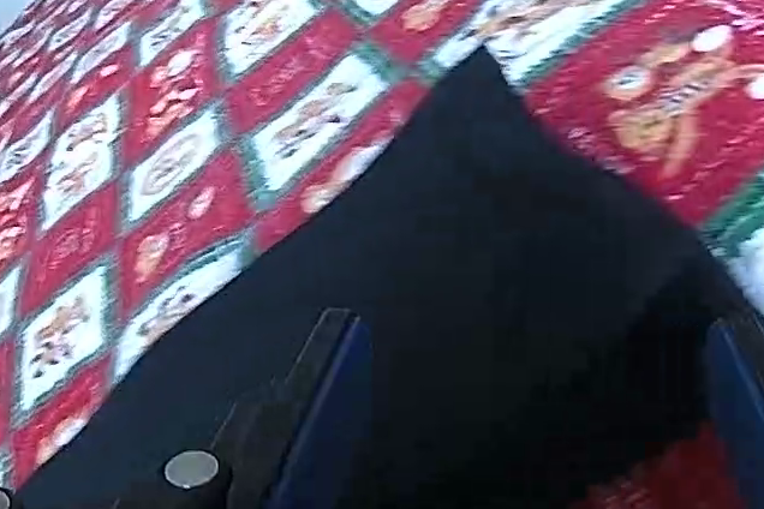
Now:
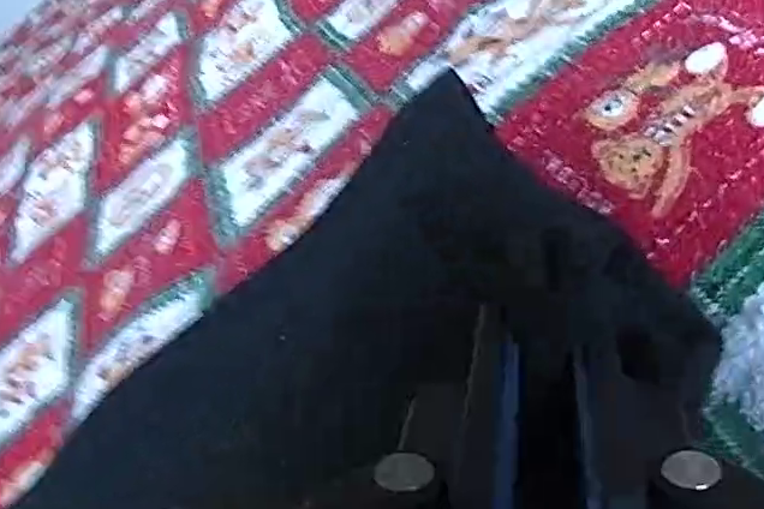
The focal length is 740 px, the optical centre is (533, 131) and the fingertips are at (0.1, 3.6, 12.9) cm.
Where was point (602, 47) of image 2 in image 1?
[618, 26]
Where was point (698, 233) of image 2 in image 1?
[703, 190]
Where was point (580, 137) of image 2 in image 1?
[599, 107]
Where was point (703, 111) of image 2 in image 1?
[709, 85]
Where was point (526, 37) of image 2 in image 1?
[547, 16]
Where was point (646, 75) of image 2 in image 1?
[659, 52]
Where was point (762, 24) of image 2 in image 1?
[762, 8]
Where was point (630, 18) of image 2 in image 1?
[644, 0]
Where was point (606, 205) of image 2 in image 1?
[622, 167]
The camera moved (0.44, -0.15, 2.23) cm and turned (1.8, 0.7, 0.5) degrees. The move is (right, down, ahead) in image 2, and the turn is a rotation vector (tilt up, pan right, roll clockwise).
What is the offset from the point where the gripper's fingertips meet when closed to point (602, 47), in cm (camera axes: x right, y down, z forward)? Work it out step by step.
Same point in image 1: (618, 26)
Lens distortion: small
Corrected for the turn = (618, 26) rotated by (-1.8, -0.7, -0.5) degrees = (608, 49)
Disparity in x = 608 - 602 = 6 px, too small to triangulate
Estimated depth: about 21.7 cm
Right of the camera = (x - centre x) * depth / focal length = (602 - 533) * 21.7 / 740 = 2.0 cm
Down from the camera = (y - centre y) * depth / focal length = (47 - 131) * 21.7 / 740 = -2.5 cm
Offset = (right, down, depth) - fingertips = (2.0, -2.5, 21.7) - (0.1, 3.6, 12.9) = (1.9, -6.1, 8.8) cm
Is that point where the fingertips would close? no
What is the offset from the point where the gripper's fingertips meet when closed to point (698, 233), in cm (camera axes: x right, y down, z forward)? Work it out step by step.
Same point in image 1: (703, 190)
Lens distortion: small
Corrected for the turn = (703, 190) rotated by (-1.8, -0.7, -0.5) degrees = (695, 212)
Disparity in y = 212 - 233 = -21 px
Pixels from centre = 212 - 131 = 81 px
Depth = (focal length * move down - pixels from centre * move ahead) / disparity = (740 * (-0.15) - 81 * 2.23) / (-21) = (-111 - 180.63) / (-21) = -291.63 / (-21) = 13.9 cm
Right of the camera = (x - centre x) * depth / focal length = (698 - 533) * 13.9 / 740 = 3.1 cm
Down from the camera = (y - centre y) * depth / focal length = (233 - 131) * 13.9 / 740 = 1.9 cm
Offset = (right, down, depth) - fingertips = (3.1, 1.9, 13.9) - (0.1, 3.6, 12.9) = (3.0, -1.7, 1.0) cm
Is that point where the fingertips would close? maybe
